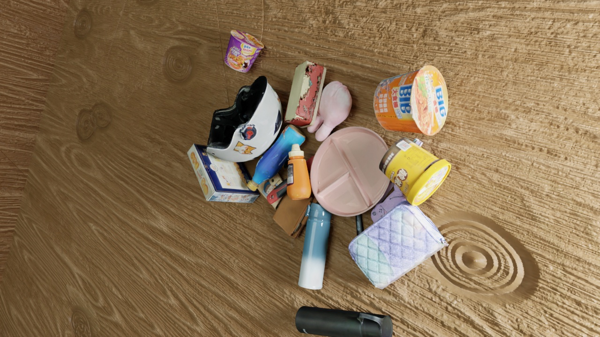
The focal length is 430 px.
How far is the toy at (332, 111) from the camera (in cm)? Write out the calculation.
Opposite edges: (342, 83), (318, 141)
Real size ≈ 16.7 cm
Apparent size = √((342 - 318)² + (141 - 83)²) = 63 px
Distance = focal length × real size / apparent size = 430 × 16.7 / 63 = 114.0 cm
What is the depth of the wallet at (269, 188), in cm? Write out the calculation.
Opposite edges: (260, 184), (276, 208)
Real size ≈ 8.5 cm
Apparent size = √((276 - 260)² + (208 - 184)²) = 29 px
Distance = focal length × real size / apparent size = 430 × 8.5 / 29 = 126.0 cm
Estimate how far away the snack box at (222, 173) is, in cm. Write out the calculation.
Opposite edges: (187, 151), (259, 195)
Real size ≈ 25.2 cm
Apparent size = √((259 - 187)² + (195 - 151)²) = 84 px
Distance = focal length × real size / apparent size = 430 × 25.2 / 84 = 129.0 cm
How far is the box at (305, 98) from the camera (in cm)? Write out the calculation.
Opposite edges: (312, 62), (298, 126)
Real size ≈ 17.8 cm
Apparent size = √((312 - 298)² + (126 - 62)²) = 66 px
Distance = focal length × real size / apparent size = 430 × 17.8 / 66 = 116.0 cm
